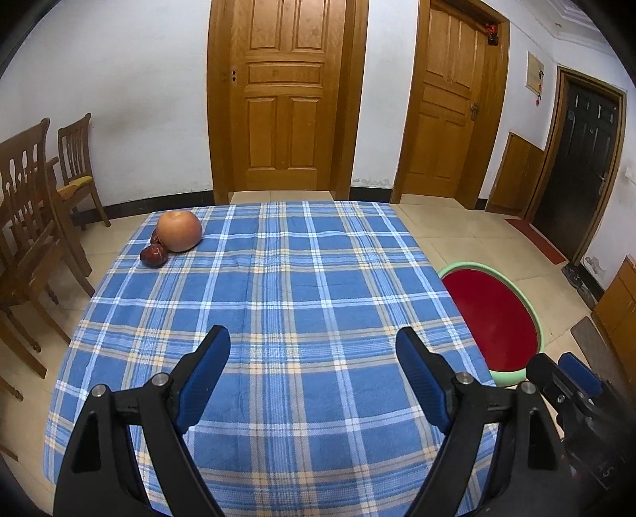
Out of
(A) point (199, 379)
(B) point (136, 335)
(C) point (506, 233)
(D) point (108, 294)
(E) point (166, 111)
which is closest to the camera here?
(A) point (199, 379)

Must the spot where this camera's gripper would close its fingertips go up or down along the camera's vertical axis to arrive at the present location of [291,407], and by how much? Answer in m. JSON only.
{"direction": "down", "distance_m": 0.098}

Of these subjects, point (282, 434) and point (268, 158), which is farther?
point (268, 158)

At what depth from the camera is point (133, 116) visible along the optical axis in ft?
3.481

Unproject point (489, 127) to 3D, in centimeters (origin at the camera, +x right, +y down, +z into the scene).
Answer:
(152.8, -118.2, 148.0)

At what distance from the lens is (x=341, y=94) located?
138.9 cm

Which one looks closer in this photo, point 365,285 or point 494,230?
point 365,285

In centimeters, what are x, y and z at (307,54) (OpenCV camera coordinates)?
(-5.4, -142.2, 121.8)

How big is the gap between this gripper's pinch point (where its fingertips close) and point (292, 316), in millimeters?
154

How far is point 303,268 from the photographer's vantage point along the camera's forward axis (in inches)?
13.58

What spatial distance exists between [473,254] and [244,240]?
1.561 metres

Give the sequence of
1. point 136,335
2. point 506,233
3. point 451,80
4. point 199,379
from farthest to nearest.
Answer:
point 506,233
point 451,80
point 136,335
point 199,379

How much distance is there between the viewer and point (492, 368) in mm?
387

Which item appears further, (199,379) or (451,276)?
(451,276)

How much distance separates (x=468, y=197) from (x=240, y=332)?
7.932 ft

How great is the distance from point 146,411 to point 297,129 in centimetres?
184.0

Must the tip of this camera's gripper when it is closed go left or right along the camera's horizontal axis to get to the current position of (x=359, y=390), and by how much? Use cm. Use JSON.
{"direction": "right", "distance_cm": 4.4}

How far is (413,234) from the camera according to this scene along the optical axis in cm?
151.8

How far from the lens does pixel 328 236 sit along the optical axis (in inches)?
16.09

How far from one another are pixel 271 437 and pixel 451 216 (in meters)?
2.090

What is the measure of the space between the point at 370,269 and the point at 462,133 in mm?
2177

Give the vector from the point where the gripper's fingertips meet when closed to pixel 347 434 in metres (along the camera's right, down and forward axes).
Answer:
(0.029, 0.117, 0.047)

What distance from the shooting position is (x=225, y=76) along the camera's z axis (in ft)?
3.941

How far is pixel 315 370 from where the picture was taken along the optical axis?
9.01 inches

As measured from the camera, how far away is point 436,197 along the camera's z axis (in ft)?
6.849

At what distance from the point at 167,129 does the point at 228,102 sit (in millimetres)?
462

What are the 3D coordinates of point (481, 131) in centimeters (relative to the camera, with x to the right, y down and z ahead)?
(149.6, -117.7, 157.6)
